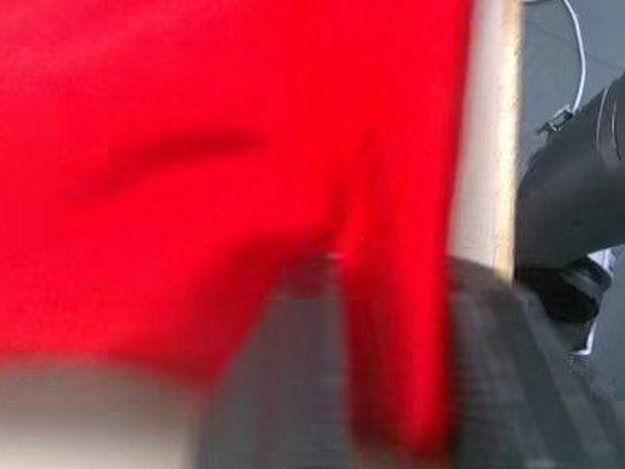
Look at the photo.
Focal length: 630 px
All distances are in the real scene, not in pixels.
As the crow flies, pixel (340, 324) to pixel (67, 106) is 2.6 inches.
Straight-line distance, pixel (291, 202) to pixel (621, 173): 12.7 inches.
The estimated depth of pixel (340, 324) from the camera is 2.7 inches.
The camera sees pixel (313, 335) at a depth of 2.7 inches.
